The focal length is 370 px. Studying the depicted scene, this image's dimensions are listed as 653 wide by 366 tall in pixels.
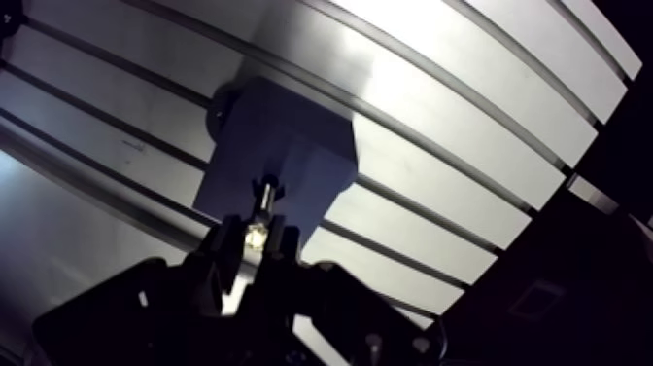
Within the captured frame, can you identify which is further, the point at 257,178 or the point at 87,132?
the point at 87,132

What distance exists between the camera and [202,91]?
0.253 metres

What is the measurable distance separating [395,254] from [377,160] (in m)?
0.099

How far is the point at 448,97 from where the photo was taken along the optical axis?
0.251 m

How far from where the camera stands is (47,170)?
0.930 feet

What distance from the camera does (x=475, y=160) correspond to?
0.273 m

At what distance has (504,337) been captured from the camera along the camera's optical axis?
1843 mm

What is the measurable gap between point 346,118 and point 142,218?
205 millimetres

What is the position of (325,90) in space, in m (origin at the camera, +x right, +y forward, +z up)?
(0.002, 0.258, 0.073)

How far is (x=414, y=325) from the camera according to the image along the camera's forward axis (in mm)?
99

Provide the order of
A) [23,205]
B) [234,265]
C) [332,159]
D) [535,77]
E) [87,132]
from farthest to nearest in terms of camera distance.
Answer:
1. [23,205]
2. [87,132]
3. [535,77]
4. [332,159]
5. [234,265]

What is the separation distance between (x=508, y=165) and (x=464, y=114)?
62 millimetres

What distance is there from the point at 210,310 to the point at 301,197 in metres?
0.102

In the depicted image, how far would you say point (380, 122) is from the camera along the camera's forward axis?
10.60 inches

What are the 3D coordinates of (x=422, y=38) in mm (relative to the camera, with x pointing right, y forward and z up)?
(67, 230, 104)

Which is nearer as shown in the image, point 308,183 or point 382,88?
point 308,183

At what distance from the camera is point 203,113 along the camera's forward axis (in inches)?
10.36

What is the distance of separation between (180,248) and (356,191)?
0.162 meters

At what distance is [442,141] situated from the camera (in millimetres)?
268

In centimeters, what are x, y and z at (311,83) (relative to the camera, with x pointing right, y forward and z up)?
(-0.8, 25.5, 7.7)

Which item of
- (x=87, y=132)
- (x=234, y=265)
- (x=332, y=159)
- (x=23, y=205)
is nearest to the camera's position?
(x=234, y=265)

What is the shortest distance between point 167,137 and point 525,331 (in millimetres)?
2192

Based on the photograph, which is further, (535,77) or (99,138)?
(99,138)
